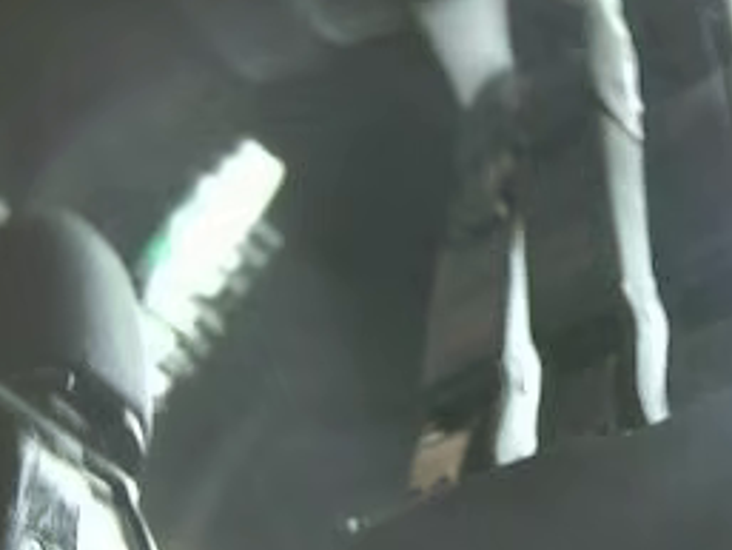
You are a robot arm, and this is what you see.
Q1. What distance is point <383, 75> from the camera at? [centimeters] Tell me briefly.
A1. About 103.1 centimetres.

Q2. How distant is point <377, 243> from point <112, 41>? [centimeters] Tell me briefly.
A2. Best guess: 37.7 centimetres.

Q3. Where along the depth axis is point <223, 371>, counting from the camera? [centimeters] Tell me briefly.
A3. Point <223, 371> sits about 105.8 centimetres away.

